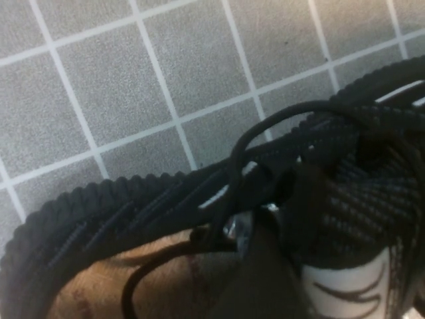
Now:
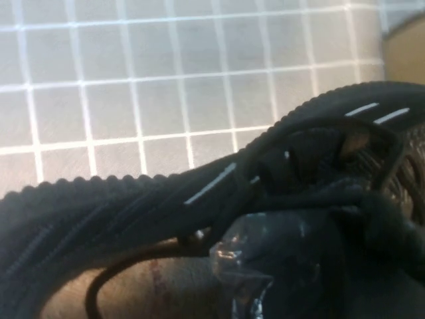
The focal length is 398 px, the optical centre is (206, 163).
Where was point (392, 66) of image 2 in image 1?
out of view
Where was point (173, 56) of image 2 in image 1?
out of view
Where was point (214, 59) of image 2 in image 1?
out of view
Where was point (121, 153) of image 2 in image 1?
[12, 76]
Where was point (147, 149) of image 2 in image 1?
[58, 57]
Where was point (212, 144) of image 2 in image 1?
[179, 19]
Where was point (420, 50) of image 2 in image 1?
out of view
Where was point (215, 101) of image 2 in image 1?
out of view
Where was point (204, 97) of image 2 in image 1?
out of view
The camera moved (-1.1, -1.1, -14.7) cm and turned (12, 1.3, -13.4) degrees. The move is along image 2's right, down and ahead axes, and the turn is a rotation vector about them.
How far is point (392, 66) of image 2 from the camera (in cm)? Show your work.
In image 1: out of view, so can't triangulate
Estimated depth ≈ 35.2 cm
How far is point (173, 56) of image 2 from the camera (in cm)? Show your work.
In image 1: out of view, so can't triangulate
Estimated depth ≈ 33.1 cm
